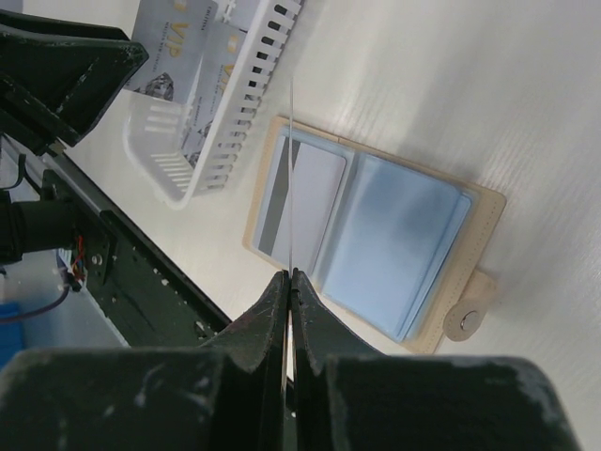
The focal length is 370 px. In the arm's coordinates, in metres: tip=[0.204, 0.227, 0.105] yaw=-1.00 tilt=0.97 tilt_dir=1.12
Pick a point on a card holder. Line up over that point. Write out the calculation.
Card holder: at (392, 232)
Where the gripper would land: (380, 252)
Gap right in the picture ≈ 0.007 m
Gap up in the picture ≈ 0.012 m
Picture right, in the arm's axes = (cos(yaw), sin(yaw)) = (cos(-1.00), sin(-1.00)) = (0.540, -0.841)
Picture up, in the arm's axes = (-sin(yaw), cos(yaw)) = (0.841, 0.540)
Move = gap right · picture right + gap up · picture up = 0.007 · (0.540, -0.841) + 0.012 · (0.841, 0.540) = (0.014, 0.001) m
Goal = tip + move = (0.204, 0.227) + (0.014, 0.001) = (0.218, 0.228) m
Length of the move = √(0.014² + 0.001²) = 0.014 m
Lined up to begin with (within 0.02 m)? 0.014 < 0.02, so yes
